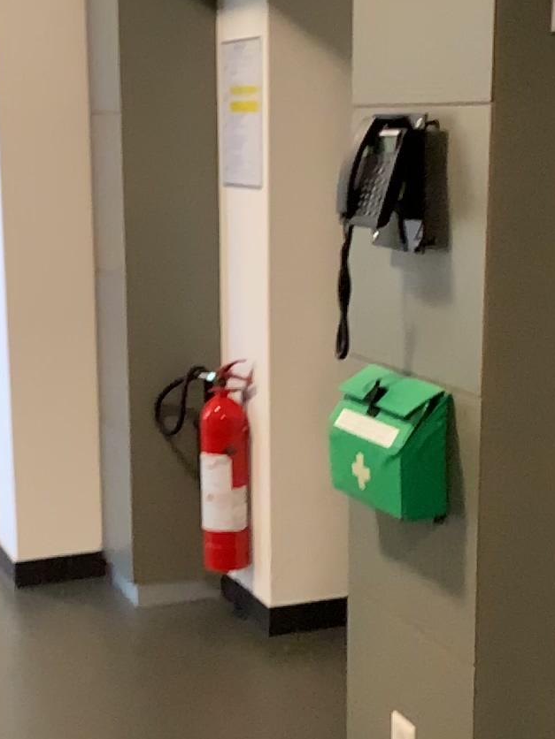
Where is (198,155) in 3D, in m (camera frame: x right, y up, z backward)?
(-0.25, 0.66, -4.36)

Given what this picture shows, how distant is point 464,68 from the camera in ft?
8.20

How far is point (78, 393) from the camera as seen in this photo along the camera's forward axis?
4.55 m

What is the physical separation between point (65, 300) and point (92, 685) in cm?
126

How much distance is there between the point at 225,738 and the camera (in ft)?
12.0

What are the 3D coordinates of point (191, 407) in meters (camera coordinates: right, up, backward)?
(-0.27, -0.12, -4.33)

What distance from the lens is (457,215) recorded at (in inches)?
99.5

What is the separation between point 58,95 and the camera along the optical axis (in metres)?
4.44

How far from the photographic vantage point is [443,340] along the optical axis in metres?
2.62

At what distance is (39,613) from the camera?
4.59 metres

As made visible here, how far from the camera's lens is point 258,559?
4355 millimetres

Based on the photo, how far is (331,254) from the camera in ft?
13.1

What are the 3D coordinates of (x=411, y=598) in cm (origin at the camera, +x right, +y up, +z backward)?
(26, -45, -274)
